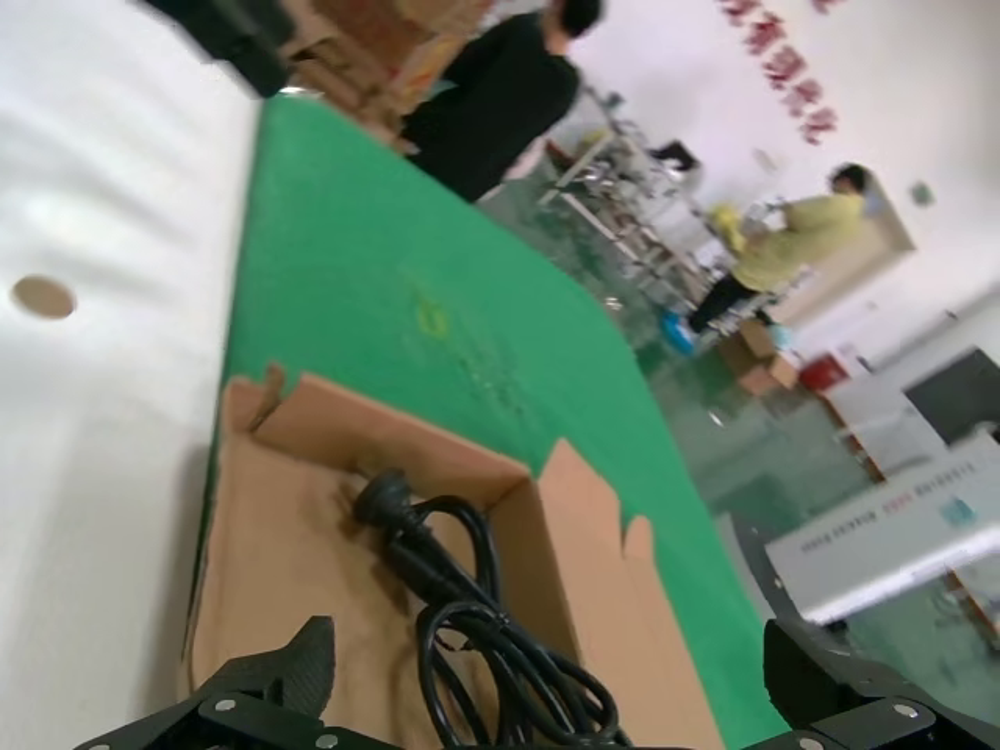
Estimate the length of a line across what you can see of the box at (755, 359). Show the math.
Physical span ≈ 58.5 cm
Edges: (734, 332), (777, 387)
Span in pixels = √((777 − 734)² + (387 − 332)²) = 70 px
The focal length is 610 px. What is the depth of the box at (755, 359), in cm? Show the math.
Depth = focal length × physical span / span in pixels = 610 × 58.5 / 70 = 509.8 cm
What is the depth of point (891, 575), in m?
1.992
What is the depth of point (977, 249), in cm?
570.4
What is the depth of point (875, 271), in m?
5.851
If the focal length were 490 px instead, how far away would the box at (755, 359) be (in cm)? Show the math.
Depth = focal length × physical span / span in pixels = 490 × 58.5 / 70 = 409.5 cm
